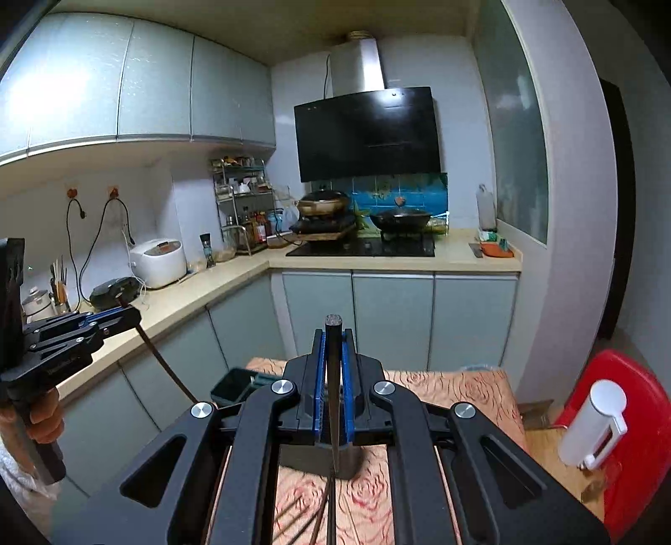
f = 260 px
Input: Could you check which is nearer to the camera, pixel (254, 385) or pixel (266, 304)?
Output: Pixel (254, 385)
Input: What's the depth to pixel (152, 158)?
Output: 102 cm
Input: How far is pixel (285, 465) from where the picture was taken?
Output: 35 cm
Input: Camera distance of pixel (289, 225)?
Output: 169 cm
Input: How far away from the viewer does pixel (536, 149) sit?
Output: 60 cm
